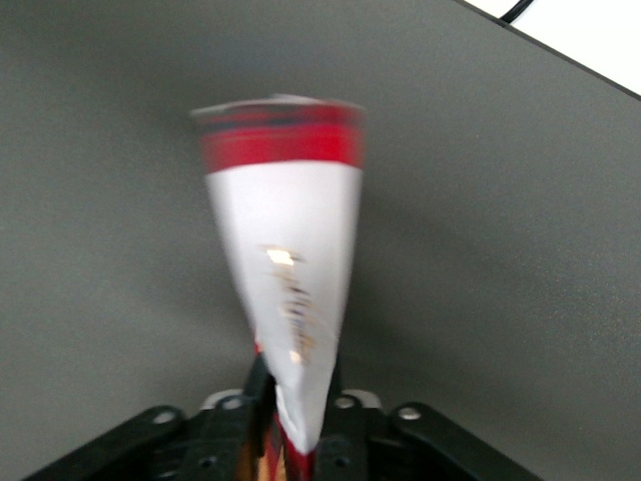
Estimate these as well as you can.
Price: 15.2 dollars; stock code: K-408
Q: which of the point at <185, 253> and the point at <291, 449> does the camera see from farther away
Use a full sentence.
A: Of the point at <185, 253> and the point at <291, 449>, the camera is farther from the point at <185, 253>.
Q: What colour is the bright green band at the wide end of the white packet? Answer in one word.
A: Red
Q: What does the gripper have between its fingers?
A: A white and red packet
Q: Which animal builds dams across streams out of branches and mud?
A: The beaver
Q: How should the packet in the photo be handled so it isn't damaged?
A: Grip it gently so the packaging and whatever is inside don't get crushed.
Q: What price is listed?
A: 15.2 dollars
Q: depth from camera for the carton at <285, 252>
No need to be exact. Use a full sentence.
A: From the look of it, the carton at <285, 252> is 14 centimeters from the camera.
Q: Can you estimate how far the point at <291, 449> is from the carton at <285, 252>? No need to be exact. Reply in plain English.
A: Straight-line distance, the carton at <285, 252> to the point at <291, 449>: 6 centimeters.
